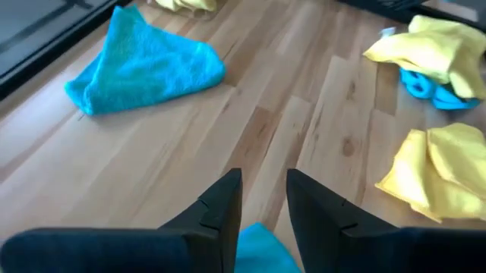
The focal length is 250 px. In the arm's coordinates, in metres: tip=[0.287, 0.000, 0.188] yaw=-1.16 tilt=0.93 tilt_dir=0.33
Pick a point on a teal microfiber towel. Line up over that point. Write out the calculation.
Teal microfiber towel: pixel (154, 67)
Spot straight below the gripper: (234, 252)
Gap right in the picture ≈ -0.134 m
Gap up in the picture ≈ 0.260 m
Picture right, in the arm's axes = (cos(yaw), sin(yaw)) = (cos(-1.16), sin(-1.16)) = (0.399, -0.917)
Picture up, in the arm's axes = (-sin(yaw), cos(yaw)) = (0.917, 0.399)
Move = gap right * picture right + gap up * picture up = -0.134 * (0.399, -0.917) + 0.260 * (0.917, 0.399) = (0.185, 0.227) m
Target = tip + move = (0.287, 0.000) + (0.185, 0.227) = (0.472, 0.227) m
Distance to move = sqrt(0.185^2 + 0.227^2) = 0.293 m
Already lined up (within 0.02 m)? 0.293 >= 0.02, so no
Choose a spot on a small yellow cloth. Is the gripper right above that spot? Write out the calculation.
Small yellow cloth: pixel (434, 178)
Spot straight below the gripper: (234, 252)
Gap right in the picture ≈ 0.265 m
Gap up in the picture ≈ 0.091 m
Picture right, in the arm's axes = (cos(yaw), sin(yaw)) = (cos(-1.16), sin(-1.16)) = (0.399, -0.917)
Picture up, in the arm's axes = (-sin(yaw), cos(yaw)) = (0.917, 0.399)
Move = gap right * picture right + gap up * picture up = 0.265 * (0.399, -0.917) + 0.091 * (0.917, 0.399) = (0.189, -0.207) m
Target = tip + move = (0.287, 0.000) + (0.189, -0.207) = (0.476, -0.207) m
Distance to move = sqrt(0.189^2 + (-0.207)^2) = 0.280 m
Lined up (within 0.02 m)? 0.280 >= 0.02, so no
